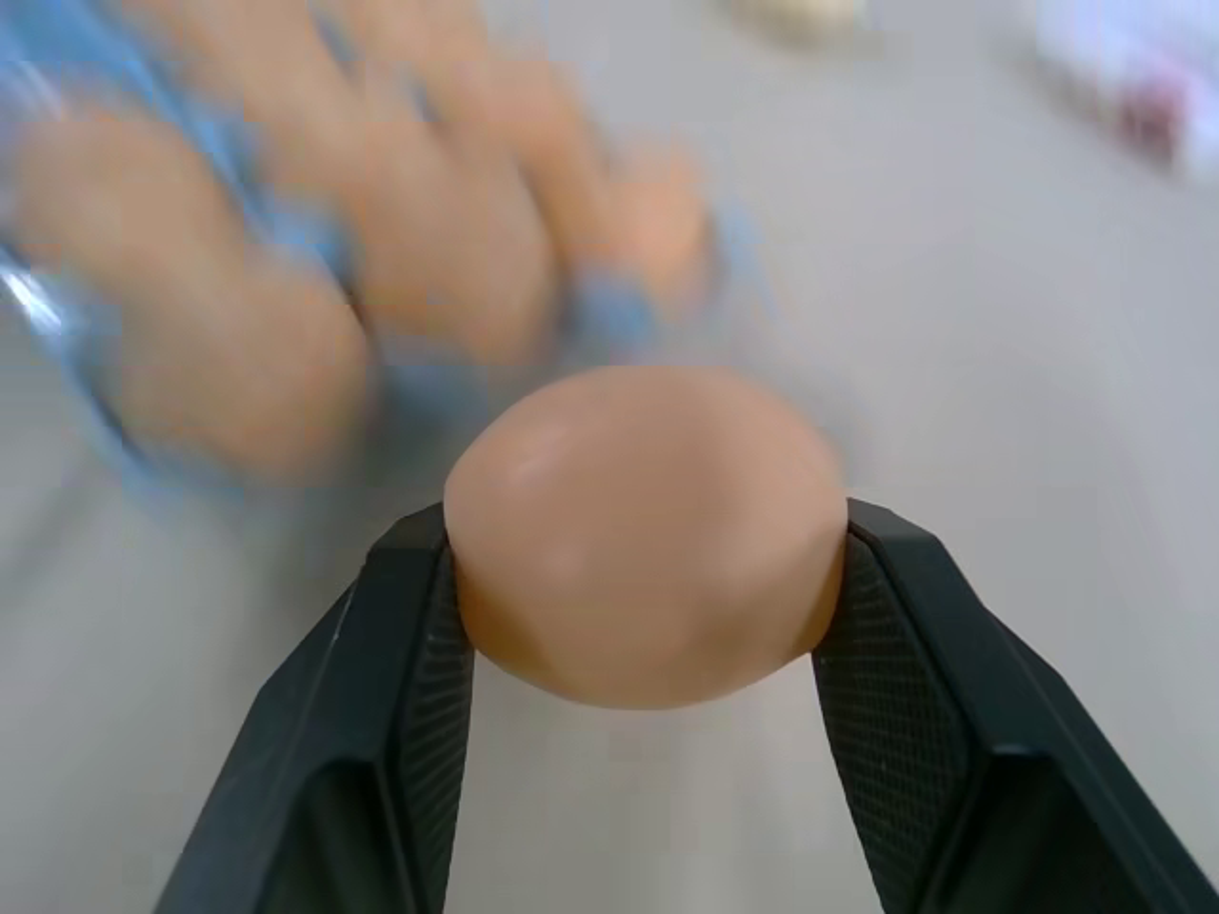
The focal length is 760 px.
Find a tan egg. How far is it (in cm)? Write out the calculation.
Location: (644, 518)
Edge pixels: (450, 537), (842, 537)
Span in the image = 842 - 450 = 392 px
Physical span ≈ 4.2 cm
Distance = focal length × physical span / span in the image = 760 × 4.2 / 392 = 8.1 cm
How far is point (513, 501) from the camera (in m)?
0.079
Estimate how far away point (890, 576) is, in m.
0.072
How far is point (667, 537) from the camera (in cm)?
7.5
